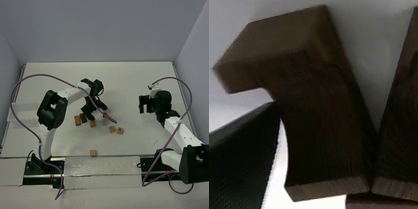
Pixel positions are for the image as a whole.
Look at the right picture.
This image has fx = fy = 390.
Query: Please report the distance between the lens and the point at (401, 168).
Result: About 12.1 centimetres
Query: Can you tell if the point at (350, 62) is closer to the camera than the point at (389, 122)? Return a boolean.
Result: False
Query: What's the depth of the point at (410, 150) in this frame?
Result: About 12.1 centimetres
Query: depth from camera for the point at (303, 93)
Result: About 12.3 centimetres
